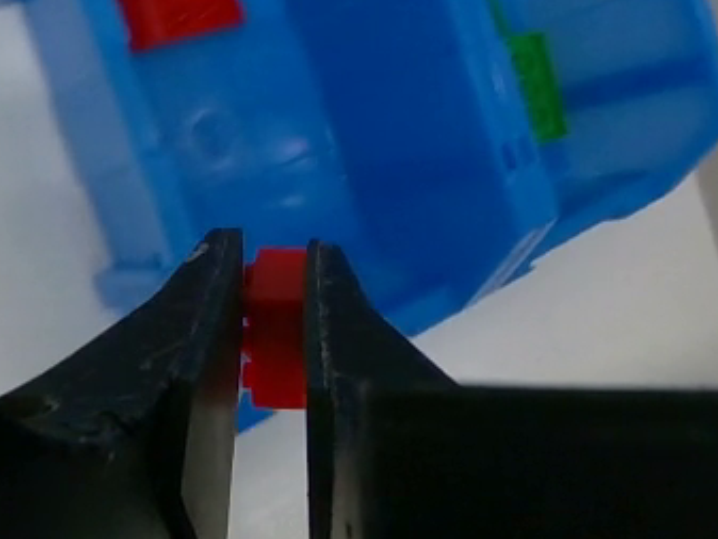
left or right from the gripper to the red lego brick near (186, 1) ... Left.
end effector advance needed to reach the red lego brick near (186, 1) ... 209 mm.
